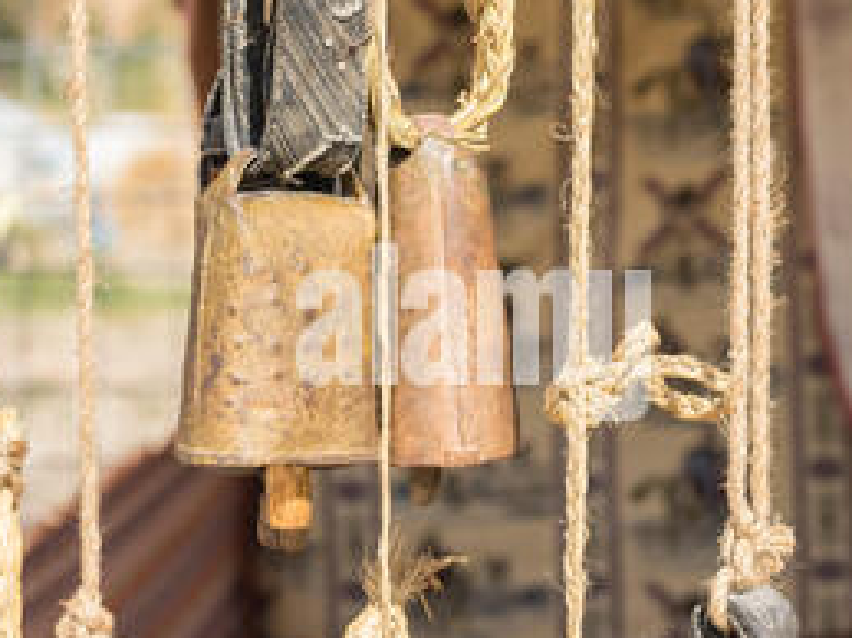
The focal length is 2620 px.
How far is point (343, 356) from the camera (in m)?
1.007
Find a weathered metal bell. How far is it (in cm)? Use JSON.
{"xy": [455, 314], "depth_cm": 103.6}
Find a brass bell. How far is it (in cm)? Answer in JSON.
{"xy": [277, 340], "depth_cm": 100.1}
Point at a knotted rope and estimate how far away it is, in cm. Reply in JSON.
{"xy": [649, 373], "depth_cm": 102.3}
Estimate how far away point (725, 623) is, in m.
0.986
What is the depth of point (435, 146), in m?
1.037
